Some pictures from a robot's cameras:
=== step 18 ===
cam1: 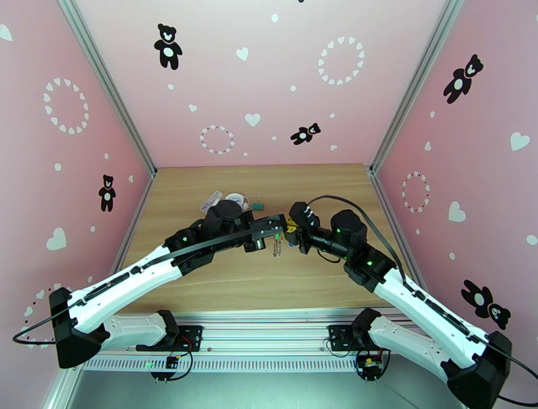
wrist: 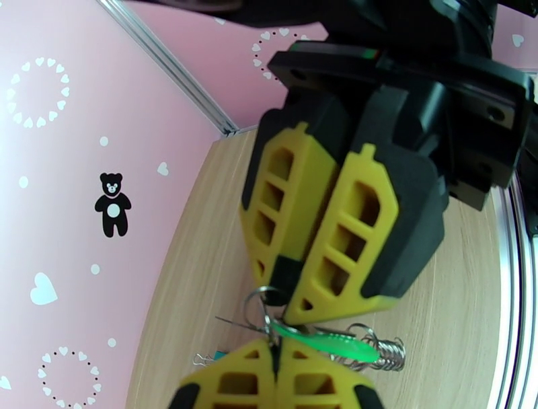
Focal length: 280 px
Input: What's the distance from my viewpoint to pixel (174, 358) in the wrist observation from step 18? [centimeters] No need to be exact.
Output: 48
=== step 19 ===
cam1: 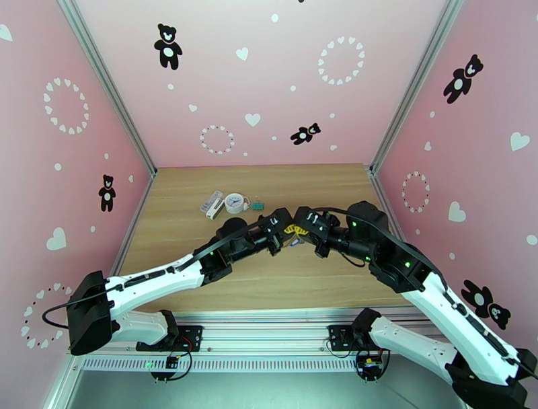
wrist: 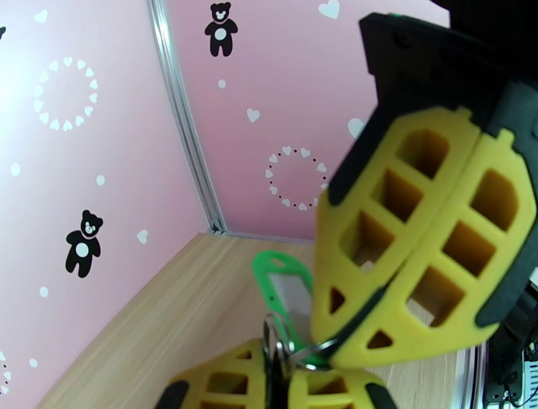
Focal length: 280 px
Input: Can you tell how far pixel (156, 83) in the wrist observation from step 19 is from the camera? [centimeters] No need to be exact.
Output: 65
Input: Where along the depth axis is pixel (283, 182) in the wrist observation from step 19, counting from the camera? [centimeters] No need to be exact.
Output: 71
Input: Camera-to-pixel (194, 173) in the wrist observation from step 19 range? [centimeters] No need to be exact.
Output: 80
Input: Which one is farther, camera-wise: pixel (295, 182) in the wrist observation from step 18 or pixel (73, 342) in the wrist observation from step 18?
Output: pixel (73, 342) in the wrist observation from step 18
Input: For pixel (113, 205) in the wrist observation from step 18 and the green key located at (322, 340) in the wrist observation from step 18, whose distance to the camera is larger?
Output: pixel (113, 205) in the wrist observation from step 18
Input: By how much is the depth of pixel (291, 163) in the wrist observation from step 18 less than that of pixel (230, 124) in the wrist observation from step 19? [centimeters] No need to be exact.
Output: 60
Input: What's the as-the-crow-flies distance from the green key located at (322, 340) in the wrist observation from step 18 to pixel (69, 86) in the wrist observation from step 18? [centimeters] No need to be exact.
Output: 69
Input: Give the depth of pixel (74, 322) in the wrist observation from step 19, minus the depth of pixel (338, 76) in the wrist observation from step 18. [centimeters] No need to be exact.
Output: 37
